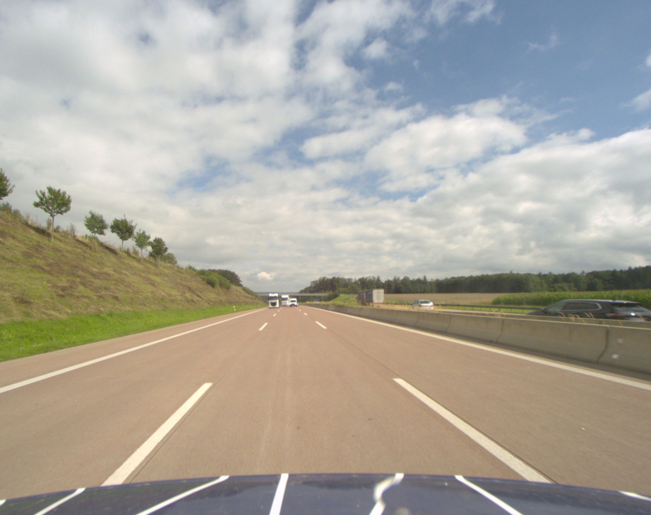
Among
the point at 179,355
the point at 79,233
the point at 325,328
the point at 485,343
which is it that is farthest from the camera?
the point at 79,233

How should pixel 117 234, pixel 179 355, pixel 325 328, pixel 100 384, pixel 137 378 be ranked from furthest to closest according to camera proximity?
pixel 117 234
pixel 325 328
pixel 179 355
pixel 137 378
pixel 100 384

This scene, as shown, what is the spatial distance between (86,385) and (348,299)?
38513mm

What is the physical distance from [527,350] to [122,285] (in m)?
34.9

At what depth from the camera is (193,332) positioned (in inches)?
708

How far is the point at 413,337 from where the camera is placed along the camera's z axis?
14.0m

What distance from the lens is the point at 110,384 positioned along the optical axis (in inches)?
253

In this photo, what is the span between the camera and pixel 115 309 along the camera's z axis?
25.1 metres

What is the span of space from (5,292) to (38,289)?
10.0 ft

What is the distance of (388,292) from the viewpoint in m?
75.2

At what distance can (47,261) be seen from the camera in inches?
1003

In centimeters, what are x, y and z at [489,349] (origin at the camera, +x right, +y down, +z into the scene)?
(489, 286, 1072)

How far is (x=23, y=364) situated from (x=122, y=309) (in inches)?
761

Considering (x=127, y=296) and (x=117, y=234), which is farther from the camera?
(x=117, y=234)

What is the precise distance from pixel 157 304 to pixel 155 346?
25.2 metres

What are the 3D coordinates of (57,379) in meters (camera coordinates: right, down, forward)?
(-6.45, 2.89, 7.12)

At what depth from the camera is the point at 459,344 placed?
39.2ft

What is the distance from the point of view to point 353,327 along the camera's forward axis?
19.1m

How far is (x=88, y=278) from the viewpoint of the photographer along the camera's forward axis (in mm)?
28108

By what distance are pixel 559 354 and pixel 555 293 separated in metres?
59.1

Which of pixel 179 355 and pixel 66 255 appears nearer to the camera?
pixel 179 355

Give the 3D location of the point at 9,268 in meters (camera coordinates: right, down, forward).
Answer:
(-20.70, 0.63, 19.96)
